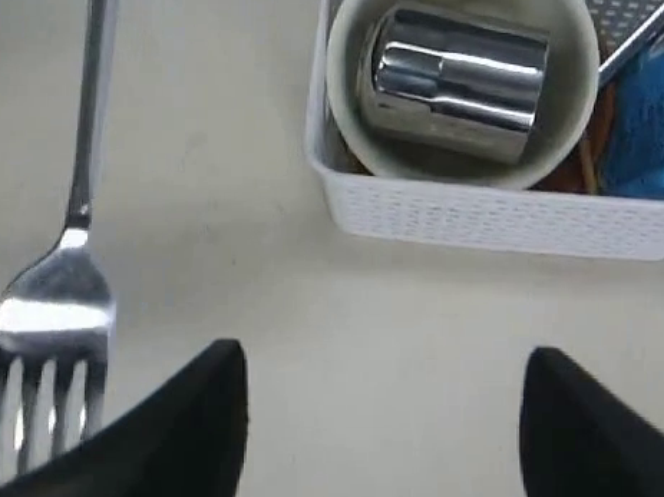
Need the farther of the spot at [174, 145] and the spot at [395, 222] from the camera.
a. the spot at [174, 145] b. the spot at [395, 222]
-> a
Check: the spot at [648, 6] nearer than 0.27 meters to camera?
a. Yes b. No
-> b
Give me the direct distance from the spot at [395, 222] to the spot at [598, 487].
a. 0.129 meters b. 0.277 meters c. 0.060 meters d. 0.595 meters
-> b
